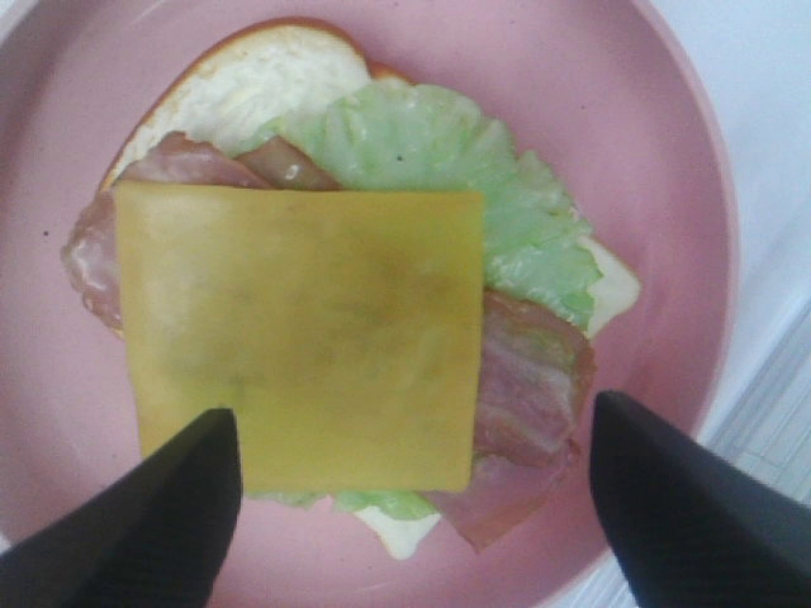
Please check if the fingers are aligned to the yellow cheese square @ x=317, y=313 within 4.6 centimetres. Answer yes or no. yes
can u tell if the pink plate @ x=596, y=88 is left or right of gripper right
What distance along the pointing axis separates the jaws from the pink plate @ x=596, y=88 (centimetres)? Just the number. 8.7
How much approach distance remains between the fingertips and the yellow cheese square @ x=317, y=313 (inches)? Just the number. 1.4
